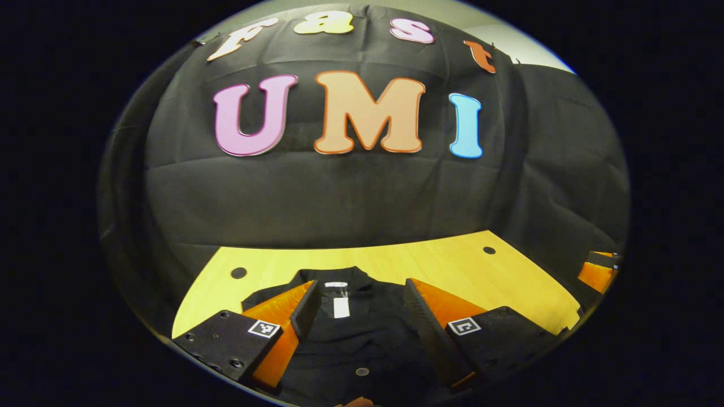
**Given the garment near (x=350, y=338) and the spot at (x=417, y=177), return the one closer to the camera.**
The garment near (x=350, y=338).

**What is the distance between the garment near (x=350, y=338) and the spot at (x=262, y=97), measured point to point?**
70.5 cm.

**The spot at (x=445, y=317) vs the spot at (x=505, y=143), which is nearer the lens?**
The spot at (x=445, y=317).

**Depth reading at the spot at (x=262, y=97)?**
38.7 cm.

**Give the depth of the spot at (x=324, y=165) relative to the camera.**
49.2 cm.

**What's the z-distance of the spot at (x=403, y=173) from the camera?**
53.4 cm.

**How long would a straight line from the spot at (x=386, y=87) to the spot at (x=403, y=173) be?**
31.0 cm.

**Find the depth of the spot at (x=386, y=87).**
41.7 cm.

